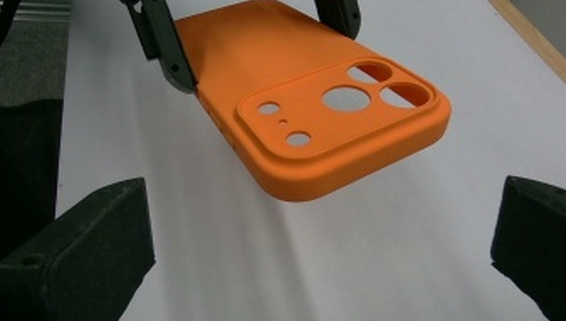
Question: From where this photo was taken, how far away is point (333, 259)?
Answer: 0.22 meters

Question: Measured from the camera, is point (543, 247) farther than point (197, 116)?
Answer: no

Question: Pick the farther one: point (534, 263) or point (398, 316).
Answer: point (398, 316)

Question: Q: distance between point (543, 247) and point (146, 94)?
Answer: 0.25 meters

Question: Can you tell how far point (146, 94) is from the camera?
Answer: 0.26 meters

